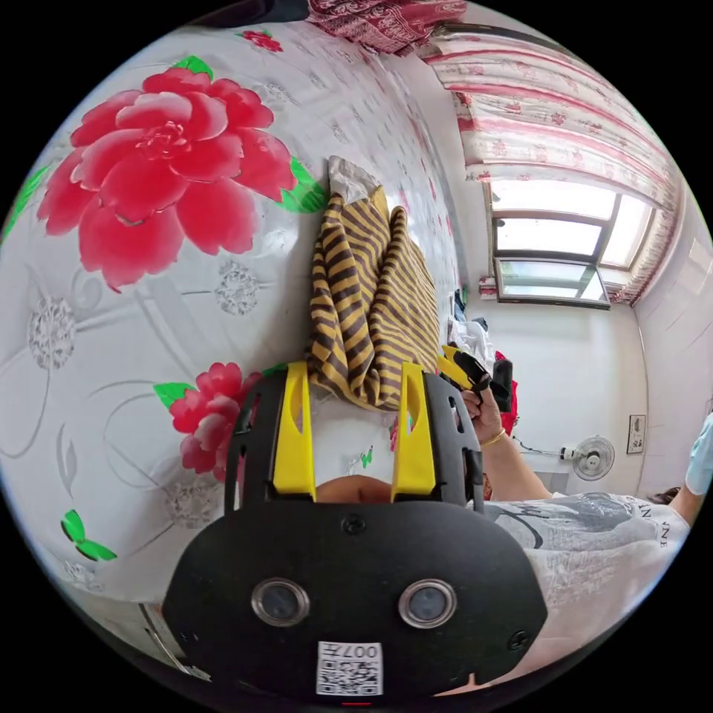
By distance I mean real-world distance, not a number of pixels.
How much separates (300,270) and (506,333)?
7.890 ft

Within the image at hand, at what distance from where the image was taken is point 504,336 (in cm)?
190.3

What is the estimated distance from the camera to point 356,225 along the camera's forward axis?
17.9 cm

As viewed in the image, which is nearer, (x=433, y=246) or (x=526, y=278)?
(x=433, y=246)

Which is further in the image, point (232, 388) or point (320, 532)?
point (232, 388)

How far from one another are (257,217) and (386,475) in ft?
1.125

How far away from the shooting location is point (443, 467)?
0.217 ft

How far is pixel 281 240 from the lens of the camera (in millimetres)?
130

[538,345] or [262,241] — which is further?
[538,345]

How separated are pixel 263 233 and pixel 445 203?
163.1 centimetres

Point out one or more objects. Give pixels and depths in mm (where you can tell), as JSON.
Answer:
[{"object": "window", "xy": [549, 261]}, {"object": "fan", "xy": [593, 457]}, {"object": "flowered bed cover", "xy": [244, 290], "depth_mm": 111}]

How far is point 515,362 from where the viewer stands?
70.68 inches

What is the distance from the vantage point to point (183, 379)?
0.082 metres

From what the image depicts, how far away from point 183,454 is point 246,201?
0.503ft

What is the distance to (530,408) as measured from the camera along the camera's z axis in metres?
1.591

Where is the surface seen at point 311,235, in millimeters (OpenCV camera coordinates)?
(-39, -107, 155)

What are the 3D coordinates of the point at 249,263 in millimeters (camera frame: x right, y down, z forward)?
(-67, -61, 111)

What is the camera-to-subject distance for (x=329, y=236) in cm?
15.0
